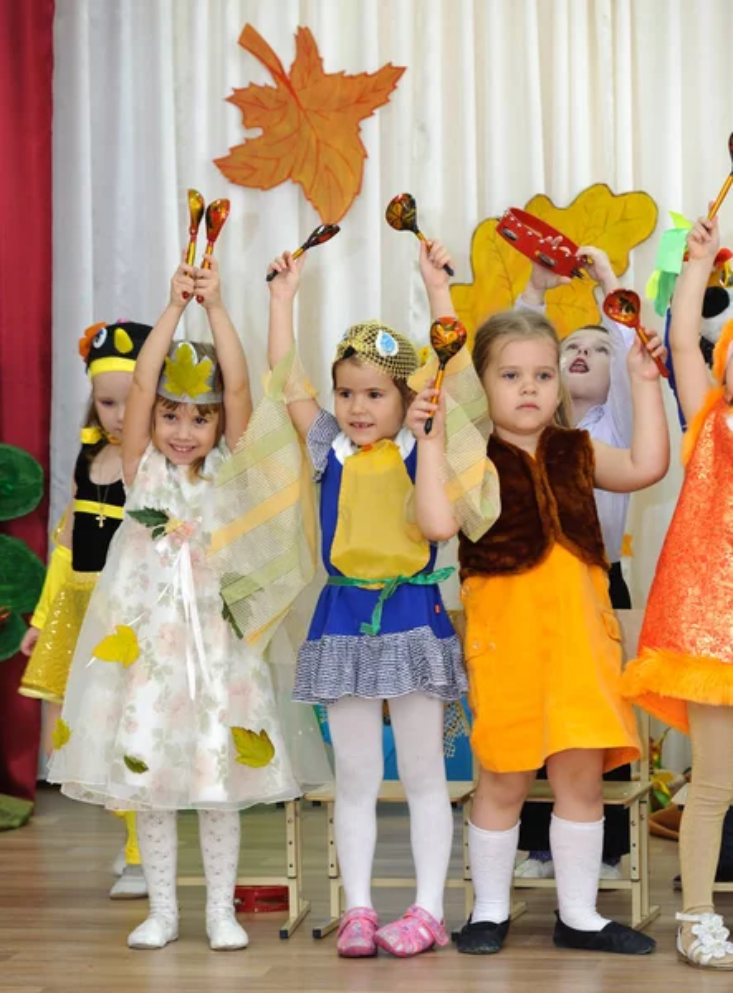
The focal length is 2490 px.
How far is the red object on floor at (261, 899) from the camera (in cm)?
507.4
